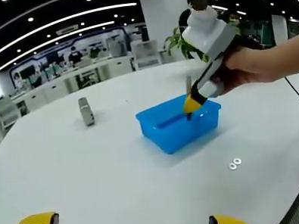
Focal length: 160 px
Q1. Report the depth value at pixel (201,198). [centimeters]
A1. Around 20.2 centimeters.

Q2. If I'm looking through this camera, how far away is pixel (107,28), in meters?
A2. I'd say 4.438 meters.

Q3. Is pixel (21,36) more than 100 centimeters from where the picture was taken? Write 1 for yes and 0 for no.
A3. 1

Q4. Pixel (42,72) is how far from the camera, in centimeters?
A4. Roughly 413.5 centimeters.

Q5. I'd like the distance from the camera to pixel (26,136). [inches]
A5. 20.8 inches or so.

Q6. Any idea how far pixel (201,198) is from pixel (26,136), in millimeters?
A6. They're about 687 millimeters apart.

